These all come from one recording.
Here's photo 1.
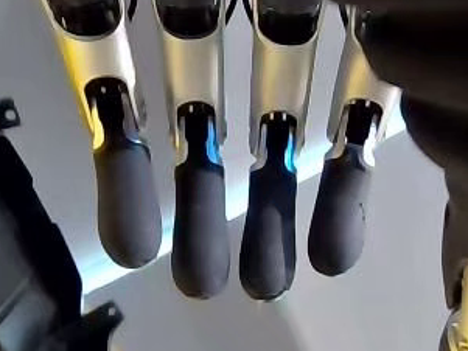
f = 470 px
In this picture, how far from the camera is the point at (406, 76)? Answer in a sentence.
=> The point at (406, 76) appears at a camera distance of 0.071m.
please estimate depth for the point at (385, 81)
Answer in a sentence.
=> The camera sees the point at (385, 81) at a depth of 0.076m.
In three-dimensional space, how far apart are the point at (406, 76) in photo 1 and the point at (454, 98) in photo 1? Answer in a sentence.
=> The distance from the point at (406, 76) in photo 1 to the point at (454, 98) in photo 1 is 0.008m.
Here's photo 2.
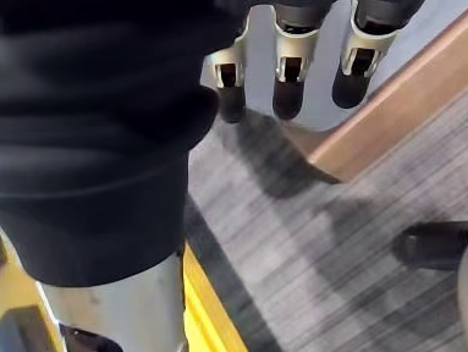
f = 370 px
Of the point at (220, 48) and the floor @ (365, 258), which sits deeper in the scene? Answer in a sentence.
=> Of the two, the point at (220, 48) and the floor @ (365, 258), the farther is the floor @ (365, 258).
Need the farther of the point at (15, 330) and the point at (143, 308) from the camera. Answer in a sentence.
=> Of the point at (15, 330) and the point at (143, 308), the one farther from the camera is the point at (15, 330).
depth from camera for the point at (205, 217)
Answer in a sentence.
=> Seen from the camera, the point at (205, 217) lies at a depth of 0.745m.
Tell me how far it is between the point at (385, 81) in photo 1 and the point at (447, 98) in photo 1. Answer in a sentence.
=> The 3D distance between the point at (385, 81) in photo 1 and the point at (447, 98) in photo 1 comes to 0.012m.
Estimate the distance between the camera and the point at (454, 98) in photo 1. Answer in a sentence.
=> From the lens, the point at (454, 98) in photo 1 is about 0.067m away.
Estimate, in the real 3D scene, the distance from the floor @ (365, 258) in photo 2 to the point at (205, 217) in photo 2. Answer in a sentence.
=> The straight-line distance between the floor @ (365, 258) in photo 2 and the point at (205, 217) in photo 2 is 0.311m.
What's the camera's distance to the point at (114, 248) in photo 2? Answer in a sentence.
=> In camera coordinates, the point at (114, 248) in photo 2 has a depth of 0.063m.
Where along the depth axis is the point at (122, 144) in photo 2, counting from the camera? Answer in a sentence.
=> The point at (122, 144) in photo 2 appears at a camera distance of 0.053m.
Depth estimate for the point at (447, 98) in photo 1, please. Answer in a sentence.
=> The distance between the camera and the point at (447, 98) in photo 1 comes out to 0.068m.
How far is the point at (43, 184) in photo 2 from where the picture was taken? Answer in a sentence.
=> The point at (43, 184) in photo 2 has a depth from the camera of 0.053m.
